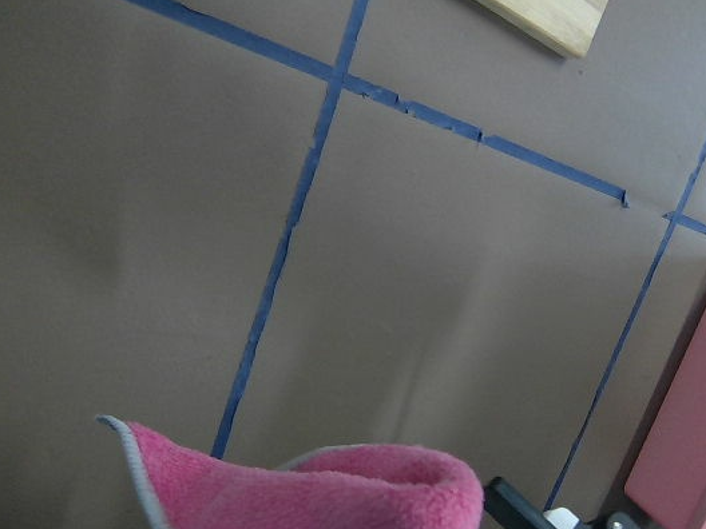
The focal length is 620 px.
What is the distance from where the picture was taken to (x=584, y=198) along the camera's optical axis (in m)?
0.541

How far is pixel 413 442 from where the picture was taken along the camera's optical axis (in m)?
0.537

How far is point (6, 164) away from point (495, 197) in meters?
0.336

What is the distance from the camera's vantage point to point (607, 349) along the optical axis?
0.623m

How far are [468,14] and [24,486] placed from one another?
42.6 cm

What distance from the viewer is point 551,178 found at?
0.516 m

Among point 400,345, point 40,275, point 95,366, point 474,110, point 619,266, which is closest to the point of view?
point 40,275

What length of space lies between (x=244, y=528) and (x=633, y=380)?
0.597 metres

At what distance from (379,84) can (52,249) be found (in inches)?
8.91

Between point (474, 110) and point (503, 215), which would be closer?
point (474, 110)

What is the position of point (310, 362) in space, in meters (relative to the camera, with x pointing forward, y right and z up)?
(0.462, -0.031, -0.073)

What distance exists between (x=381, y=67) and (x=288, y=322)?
0.609ft

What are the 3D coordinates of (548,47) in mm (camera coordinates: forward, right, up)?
(469, 147, 163)

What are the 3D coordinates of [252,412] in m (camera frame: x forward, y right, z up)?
(0.452, -0.073, -0.108)

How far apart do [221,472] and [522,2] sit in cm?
37.7

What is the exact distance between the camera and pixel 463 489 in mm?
157

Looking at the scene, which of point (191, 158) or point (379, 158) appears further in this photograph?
point (379, 158)

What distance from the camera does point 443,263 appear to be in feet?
1.612

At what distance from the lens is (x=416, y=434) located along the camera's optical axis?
0.535m

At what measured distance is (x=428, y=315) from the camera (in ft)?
1.642

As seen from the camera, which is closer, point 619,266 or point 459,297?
point 459,297

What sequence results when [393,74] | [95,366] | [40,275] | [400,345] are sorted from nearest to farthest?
[40,275] < [95,366] < [393,74] < [400,345]

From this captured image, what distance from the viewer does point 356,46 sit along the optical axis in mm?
405
